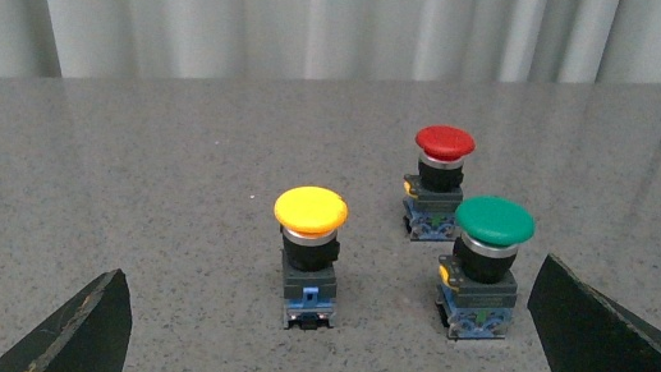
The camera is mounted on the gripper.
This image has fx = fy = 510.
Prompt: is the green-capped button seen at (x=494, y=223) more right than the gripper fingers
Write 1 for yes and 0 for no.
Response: 1

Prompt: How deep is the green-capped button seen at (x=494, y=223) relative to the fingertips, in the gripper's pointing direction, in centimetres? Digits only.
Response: 13.4

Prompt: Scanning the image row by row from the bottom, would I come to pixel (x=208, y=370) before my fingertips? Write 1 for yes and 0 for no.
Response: 1

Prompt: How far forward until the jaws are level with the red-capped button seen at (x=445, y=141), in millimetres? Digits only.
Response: 227

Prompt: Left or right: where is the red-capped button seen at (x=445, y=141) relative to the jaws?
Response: right

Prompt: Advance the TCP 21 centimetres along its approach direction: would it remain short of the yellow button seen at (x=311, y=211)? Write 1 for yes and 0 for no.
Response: 0

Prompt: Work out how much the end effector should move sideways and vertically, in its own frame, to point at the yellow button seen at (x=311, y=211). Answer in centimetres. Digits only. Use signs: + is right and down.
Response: 1.0, 8.3

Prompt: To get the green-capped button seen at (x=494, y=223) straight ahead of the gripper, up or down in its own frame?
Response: down

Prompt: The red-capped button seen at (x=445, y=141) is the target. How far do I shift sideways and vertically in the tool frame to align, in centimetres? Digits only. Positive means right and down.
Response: 10.5, 8.2

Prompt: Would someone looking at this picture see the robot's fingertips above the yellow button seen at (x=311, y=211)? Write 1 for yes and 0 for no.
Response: 0

